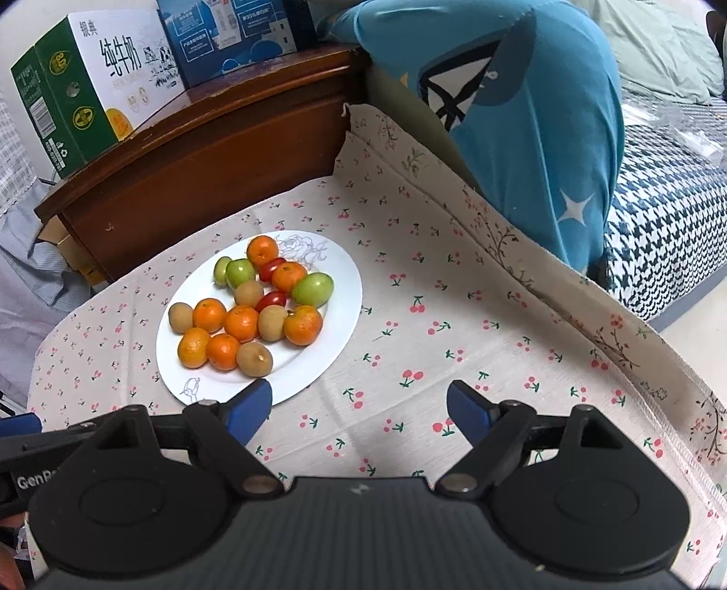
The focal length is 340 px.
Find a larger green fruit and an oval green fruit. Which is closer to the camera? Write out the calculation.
Larger green fruit: pixel (241, 271), depth: about 30.0 cm
Oval green fruit: pixel (314, 289), depth: about 27.3 cm
Compare the depths: 27.3 < 30.0
Closer: oval green fruit
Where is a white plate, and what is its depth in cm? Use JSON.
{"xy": [296, 367], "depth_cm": 24.7}
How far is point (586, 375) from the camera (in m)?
0.20
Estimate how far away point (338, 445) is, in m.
0.21
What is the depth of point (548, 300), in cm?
21.1
